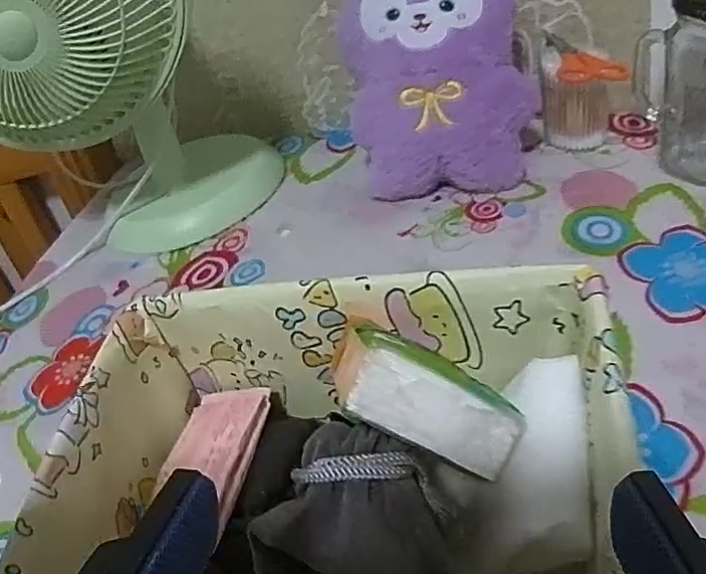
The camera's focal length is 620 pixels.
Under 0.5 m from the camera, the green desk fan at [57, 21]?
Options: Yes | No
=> Yes
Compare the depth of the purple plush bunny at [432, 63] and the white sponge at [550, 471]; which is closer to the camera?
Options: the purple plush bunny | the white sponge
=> the white sponge
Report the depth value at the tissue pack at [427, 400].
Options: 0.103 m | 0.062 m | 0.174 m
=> 0.174 m
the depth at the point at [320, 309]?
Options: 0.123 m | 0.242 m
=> 0.242 m
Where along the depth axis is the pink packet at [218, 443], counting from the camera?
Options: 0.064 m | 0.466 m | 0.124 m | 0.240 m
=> 0.240 m
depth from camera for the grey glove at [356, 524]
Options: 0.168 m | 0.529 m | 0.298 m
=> 0.168 m
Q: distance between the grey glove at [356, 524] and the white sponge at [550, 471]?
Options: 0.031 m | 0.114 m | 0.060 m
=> 0.060 m
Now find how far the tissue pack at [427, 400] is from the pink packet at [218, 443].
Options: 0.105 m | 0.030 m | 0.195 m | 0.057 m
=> 0.105 m
